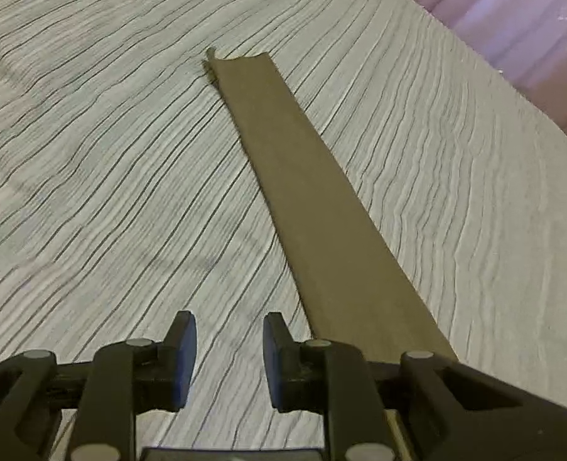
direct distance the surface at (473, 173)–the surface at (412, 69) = 195 millimeters.
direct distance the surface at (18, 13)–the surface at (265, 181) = 275 millimeters.
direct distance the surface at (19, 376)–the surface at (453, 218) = 541 millimeters.
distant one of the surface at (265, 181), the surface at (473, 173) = The surface at (473, 173).
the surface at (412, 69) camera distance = 700 millimeters.
